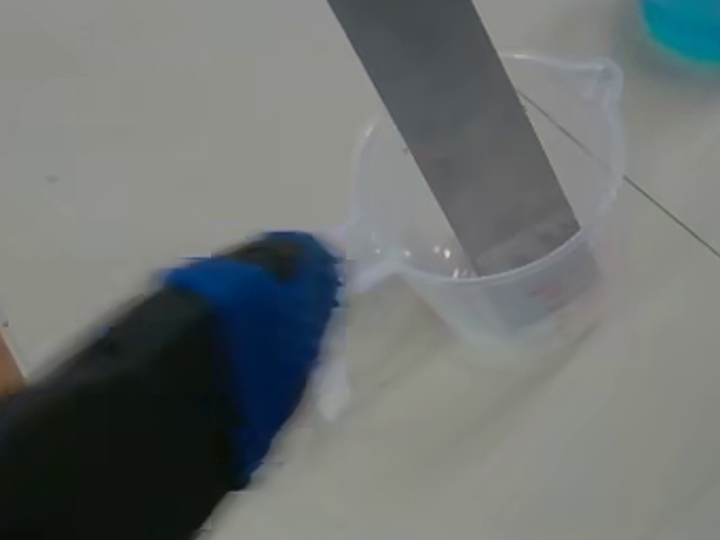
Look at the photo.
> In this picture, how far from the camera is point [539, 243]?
0.315 m
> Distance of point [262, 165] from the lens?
0.414 m
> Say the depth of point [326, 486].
0.325 m
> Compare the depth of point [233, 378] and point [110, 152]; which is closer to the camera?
Point [233, 378]
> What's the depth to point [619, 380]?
0.309 m
